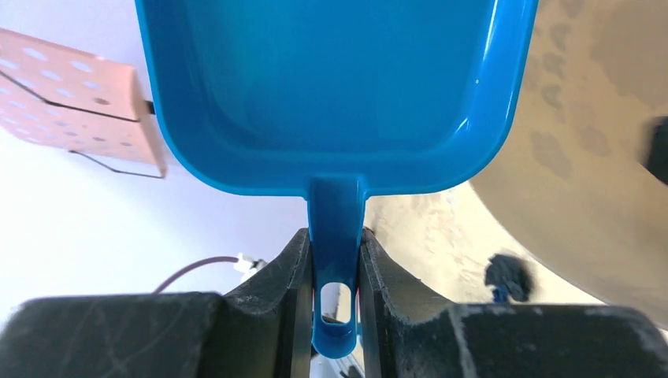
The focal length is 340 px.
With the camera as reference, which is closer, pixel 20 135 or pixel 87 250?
pixel 20 135

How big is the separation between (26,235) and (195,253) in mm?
317

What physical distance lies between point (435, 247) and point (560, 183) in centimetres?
38.1

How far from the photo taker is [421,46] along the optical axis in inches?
4.87

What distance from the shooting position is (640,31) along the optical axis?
0.227 metres

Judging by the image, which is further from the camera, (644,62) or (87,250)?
(87,250)

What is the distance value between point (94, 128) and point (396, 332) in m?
0.629

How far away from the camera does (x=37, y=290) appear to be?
0.695 metres

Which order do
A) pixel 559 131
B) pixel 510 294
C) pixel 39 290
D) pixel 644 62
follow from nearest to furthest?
1. pixel 559 131
2. pixel 644 62
3. pixel 510 294
4. pixel 39 290

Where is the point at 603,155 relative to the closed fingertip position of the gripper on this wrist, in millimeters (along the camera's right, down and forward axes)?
(166, -50, 62)

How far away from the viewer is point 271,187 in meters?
0.120

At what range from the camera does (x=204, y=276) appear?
80.8 cm

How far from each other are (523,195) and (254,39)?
0.458 ft

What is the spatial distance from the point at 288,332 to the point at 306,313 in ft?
0.124

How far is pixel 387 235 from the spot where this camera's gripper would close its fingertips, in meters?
0.555

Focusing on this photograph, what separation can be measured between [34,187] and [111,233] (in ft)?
0.524

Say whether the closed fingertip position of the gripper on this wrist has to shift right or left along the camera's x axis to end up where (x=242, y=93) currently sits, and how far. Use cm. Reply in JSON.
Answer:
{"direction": "left", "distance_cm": 3.5}

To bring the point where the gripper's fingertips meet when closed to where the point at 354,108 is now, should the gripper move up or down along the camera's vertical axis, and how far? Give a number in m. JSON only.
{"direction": "up", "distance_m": 0.059}

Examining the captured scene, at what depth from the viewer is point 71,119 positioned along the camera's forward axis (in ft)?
1.671

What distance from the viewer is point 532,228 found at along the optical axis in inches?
5.74

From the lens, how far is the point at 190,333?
0.112 ft

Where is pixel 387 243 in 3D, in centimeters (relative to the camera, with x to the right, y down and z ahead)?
(9.4, 10.1, 69.0)

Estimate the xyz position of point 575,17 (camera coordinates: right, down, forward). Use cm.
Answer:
(14.7, -11.0, 21.2)

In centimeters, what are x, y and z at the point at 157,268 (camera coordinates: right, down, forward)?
(-41.3, 16.8, 76.9)

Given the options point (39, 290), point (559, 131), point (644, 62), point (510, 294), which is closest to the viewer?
point (559, 131)

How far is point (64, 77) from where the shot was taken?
396 millimetres

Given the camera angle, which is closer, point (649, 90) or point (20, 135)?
point (649, 90)
